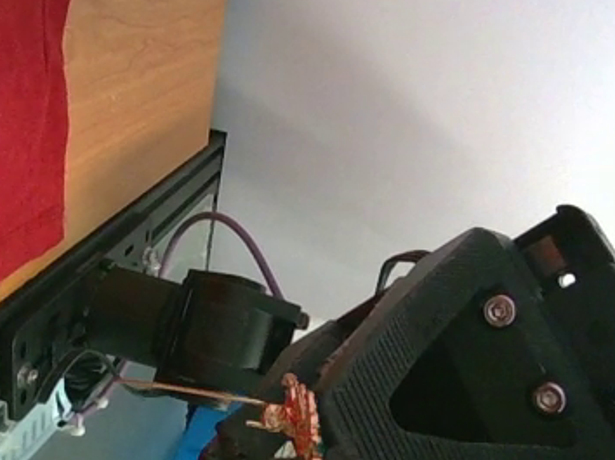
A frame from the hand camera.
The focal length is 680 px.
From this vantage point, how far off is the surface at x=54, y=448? 500 mm
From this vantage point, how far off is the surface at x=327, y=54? 696 mm
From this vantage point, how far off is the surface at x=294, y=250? 794 mm
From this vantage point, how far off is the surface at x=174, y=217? 644 mm
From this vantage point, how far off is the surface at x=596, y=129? 669 mm
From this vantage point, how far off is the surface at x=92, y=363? 514 mm
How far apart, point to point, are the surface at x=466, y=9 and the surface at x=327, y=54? 142 mm
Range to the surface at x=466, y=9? 655 mm
